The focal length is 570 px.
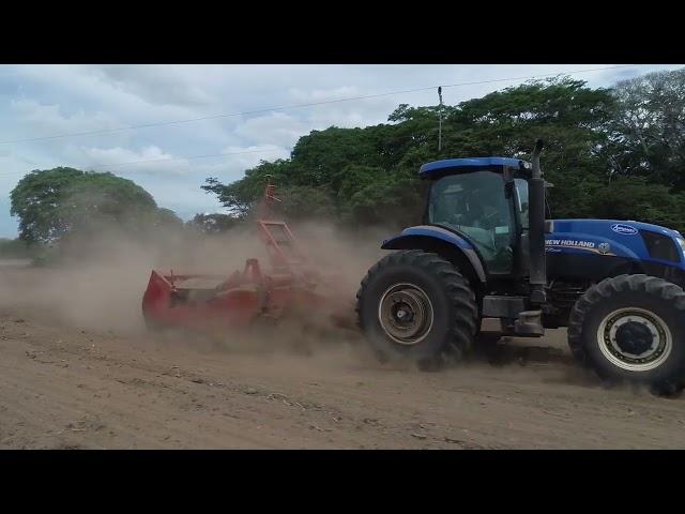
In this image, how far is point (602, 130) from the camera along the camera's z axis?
22.5 m

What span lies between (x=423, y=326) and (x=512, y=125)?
16651 millimetres

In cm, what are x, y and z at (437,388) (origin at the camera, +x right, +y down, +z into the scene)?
(93, 128, 558)

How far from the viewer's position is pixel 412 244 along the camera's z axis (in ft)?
22.3

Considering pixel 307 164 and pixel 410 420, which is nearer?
pixel 410 420

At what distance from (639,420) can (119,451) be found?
12.9ft

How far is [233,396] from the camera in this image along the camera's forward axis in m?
5.30

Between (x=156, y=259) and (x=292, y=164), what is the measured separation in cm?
1635

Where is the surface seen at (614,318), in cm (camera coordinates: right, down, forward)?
(258, 58, 542)

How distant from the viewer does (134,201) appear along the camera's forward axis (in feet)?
80.5

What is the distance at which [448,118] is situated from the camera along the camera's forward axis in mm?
24750

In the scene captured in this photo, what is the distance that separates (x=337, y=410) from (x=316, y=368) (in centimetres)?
181

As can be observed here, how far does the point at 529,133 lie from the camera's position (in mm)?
19906

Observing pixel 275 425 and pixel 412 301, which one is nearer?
pixel 275 425

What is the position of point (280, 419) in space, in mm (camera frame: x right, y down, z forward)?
(-498, 1312, 4621)

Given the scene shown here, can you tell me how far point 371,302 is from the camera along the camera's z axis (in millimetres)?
6559

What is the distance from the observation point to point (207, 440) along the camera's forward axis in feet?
13.5

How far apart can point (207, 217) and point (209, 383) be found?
8.11 meters

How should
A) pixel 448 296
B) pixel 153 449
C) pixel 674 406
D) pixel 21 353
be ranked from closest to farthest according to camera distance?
pixel 153 449 < pixel 674 406 < pixel 448 296 < pixel 21 353

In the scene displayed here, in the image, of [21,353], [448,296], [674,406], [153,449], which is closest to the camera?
[153,449]

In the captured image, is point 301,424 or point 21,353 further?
point 21,353

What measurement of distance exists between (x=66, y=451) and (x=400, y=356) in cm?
353

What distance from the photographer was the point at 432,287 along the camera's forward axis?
6184 mm
